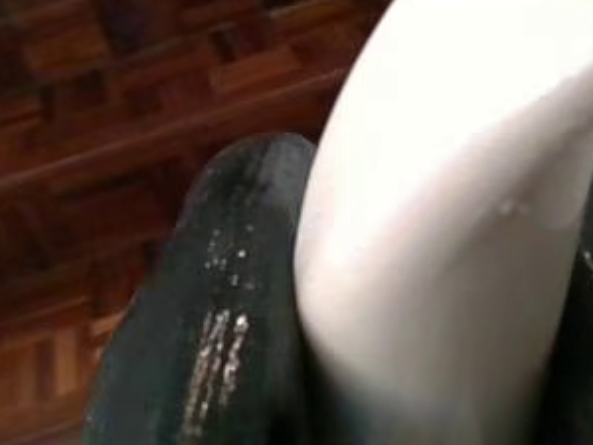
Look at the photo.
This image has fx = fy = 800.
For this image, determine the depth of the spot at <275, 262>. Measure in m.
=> About 0.06 meters
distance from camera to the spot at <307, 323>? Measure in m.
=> About 0.06 meters
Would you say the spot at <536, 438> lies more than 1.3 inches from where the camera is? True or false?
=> True
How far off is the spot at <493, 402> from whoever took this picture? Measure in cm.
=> About 6 centimeters
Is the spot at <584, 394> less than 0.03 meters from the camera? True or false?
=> False
